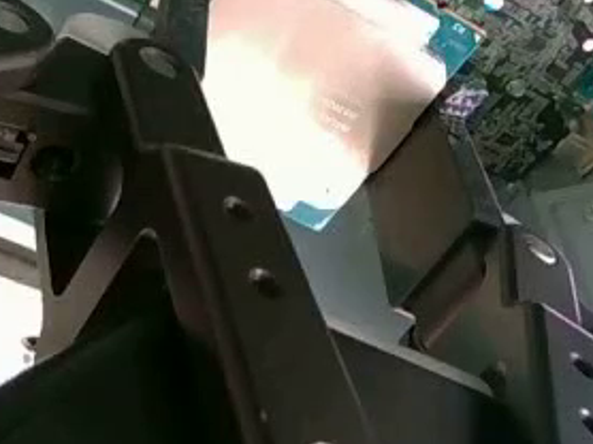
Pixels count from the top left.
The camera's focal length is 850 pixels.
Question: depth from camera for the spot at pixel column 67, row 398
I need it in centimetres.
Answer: 6.8

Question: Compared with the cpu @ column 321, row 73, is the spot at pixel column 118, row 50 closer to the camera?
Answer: yes

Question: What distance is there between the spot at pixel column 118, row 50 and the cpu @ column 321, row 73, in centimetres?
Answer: 4.7

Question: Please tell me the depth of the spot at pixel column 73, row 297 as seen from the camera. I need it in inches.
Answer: 4.0

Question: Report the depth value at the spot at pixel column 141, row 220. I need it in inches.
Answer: 3.5

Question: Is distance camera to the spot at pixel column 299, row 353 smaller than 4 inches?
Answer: yes

